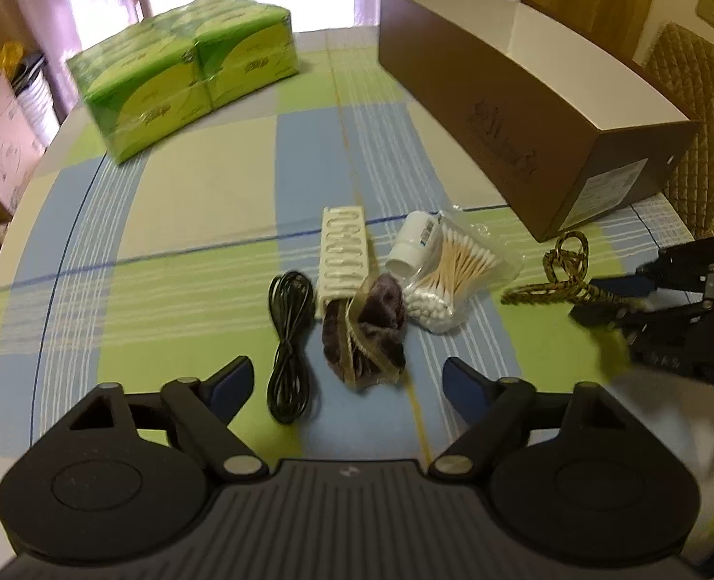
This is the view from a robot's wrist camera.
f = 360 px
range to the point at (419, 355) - 9 inches
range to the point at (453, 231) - 10 inches
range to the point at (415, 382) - 8 inches
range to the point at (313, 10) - 42 inches
